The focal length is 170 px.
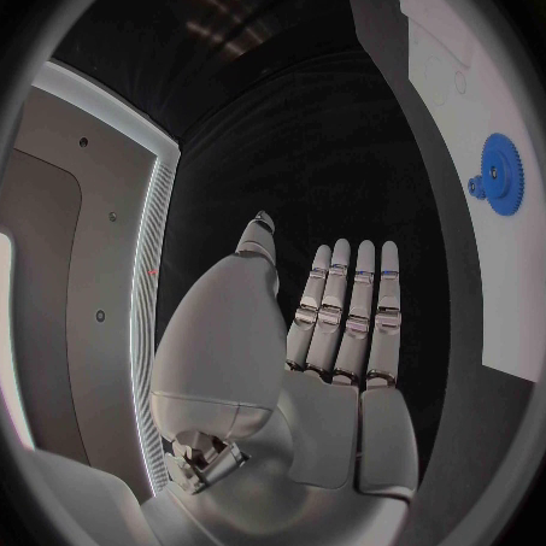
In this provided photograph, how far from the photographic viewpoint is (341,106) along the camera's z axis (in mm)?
514

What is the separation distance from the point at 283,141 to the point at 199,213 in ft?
1.79

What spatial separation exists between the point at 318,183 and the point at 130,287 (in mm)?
1260

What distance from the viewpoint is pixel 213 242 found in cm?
75.8

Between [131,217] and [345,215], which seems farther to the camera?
[131,217]

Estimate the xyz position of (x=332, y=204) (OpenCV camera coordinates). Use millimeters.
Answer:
(196, -183, 509)

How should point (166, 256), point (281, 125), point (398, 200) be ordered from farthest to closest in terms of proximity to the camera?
point (166, 256), point (281, 125), point (398, 200)

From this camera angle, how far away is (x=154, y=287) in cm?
102.3

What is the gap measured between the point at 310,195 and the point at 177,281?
2.701 feet

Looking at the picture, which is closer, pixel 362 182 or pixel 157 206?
pixel 362 182

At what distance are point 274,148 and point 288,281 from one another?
0.47 meters

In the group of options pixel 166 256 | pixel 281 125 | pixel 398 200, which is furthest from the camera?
pixel 166 256

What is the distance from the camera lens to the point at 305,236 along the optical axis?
21.41 inches

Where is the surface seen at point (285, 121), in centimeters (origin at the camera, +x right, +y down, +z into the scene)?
(5.7, -56.1, 63.6)

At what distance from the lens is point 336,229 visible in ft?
1.62

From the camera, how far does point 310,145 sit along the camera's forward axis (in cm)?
56.6

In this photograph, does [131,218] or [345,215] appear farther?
[131,218]

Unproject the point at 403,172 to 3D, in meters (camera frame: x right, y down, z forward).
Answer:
(0.423, -0.261, 0.396)

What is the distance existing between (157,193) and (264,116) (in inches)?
36.10

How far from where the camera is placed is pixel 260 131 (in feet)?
2.28

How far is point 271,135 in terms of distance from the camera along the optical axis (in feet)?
2.17

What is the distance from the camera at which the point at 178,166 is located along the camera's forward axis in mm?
1089

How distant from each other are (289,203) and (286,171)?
11.7 cm
